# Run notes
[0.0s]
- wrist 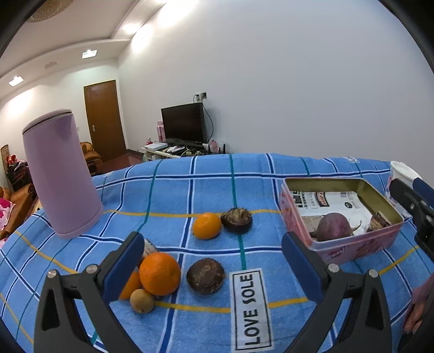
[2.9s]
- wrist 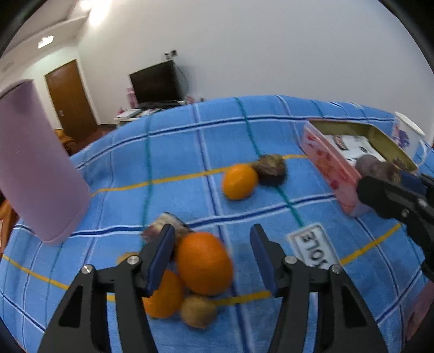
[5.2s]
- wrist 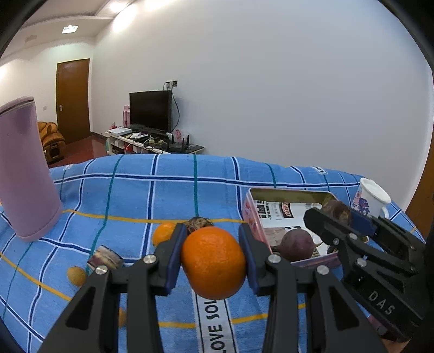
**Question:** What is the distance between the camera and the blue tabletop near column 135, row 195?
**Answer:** 0.265 meters

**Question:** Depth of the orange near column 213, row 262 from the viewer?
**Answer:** 0.080 meters

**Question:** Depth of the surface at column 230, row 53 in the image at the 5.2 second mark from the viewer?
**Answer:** 1.075 meters

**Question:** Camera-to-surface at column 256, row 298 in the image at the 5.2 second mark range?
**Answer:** 0.155 meters

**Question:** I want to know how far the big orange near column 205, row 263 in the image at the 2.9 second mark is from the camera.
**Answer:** 0.094 meters

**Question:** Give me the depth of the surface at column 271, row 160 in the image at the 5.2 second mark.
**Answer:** 1.298 meters

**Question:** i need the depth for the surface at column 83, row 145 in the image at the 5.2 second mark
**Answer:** 2.752 meters

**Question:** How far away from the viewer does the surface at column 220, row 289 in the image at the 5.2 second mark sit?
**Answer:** 0.078 meters

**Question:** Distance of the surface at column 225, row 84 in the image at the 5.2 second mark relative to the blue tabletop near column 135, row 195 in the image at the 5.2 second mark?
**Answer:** 1.335 meters

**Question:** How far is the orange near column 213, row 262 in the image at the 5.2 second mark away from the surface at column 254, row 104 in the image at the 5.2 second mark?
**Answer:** 1.343 meters

